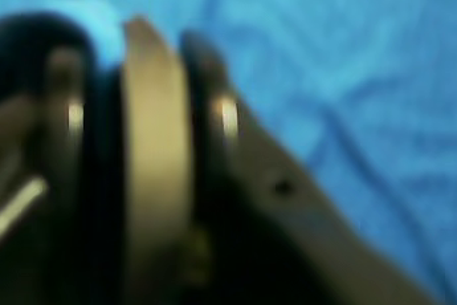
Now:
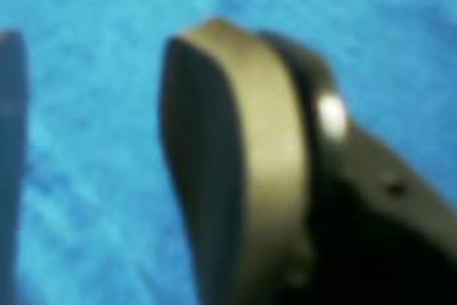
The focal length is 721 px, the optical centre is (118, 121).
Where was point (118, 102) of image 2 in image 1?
out of view
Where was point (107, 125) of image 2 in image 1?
out of view
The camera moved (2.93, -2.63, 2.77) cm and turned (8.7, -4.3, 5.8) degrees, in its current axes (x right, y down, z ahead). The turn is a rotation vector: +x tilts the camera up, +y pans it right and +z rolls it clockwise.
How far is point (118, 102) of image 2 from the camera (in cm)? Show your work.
Same point in image 1: out of view, so can't triangulate
Depth ≈ 23.5 cm
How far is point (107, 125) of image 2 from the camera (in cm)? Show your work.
Same point in image 1: out of view, so can't triangulate
Depth ≈ 23.1 cm
